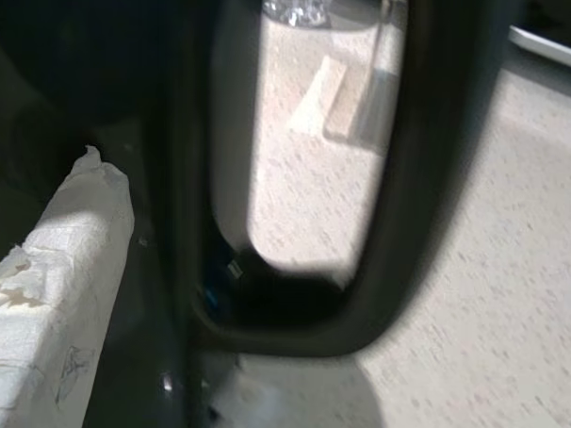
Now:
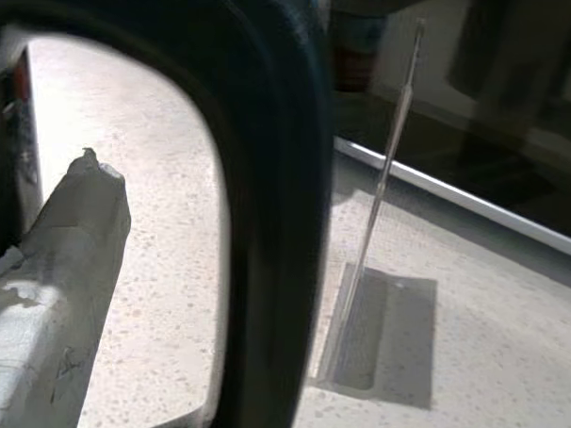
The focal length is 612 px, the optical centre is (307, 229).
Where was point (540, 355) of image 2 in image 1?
[530, 136]
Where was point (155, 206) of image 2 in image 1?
hidden
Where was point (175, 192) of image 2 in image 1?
hidden
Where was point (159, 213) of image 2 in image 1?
hidden
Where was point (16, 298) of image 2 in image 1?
on the gripper
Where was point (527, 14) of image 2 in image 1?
out of view
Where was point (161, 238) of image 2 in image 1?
hidden
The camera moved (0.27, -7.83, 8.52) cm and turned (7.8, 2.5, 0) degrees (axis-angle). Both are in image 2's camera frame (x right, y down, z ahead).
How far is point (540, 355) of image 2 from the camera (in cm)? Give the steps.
Match in image 1: (530, 136)
Lens distortion: small
With the camera's turn undone = (530, 136) rotated by (-7.8, -2.5, 0) degrees = (498, 221)
Shift in y = 221 - 355 = -134 px
Pixels from centre = 221 - 229 = -8 px
Depth = (focal length * move down - pixels from centre * move ahead) / shift = (612 * (-7.83) - (-8) * 8.52) / (-134) = (-4791.96 - (-68.16)) / (-134) = -4723.8 / (-134) = 35.3 cm
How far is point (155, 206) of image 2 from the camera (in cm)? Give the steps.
Match in image 1: hidden, so can't triangulate
Estimated depth: about 40.9 cm
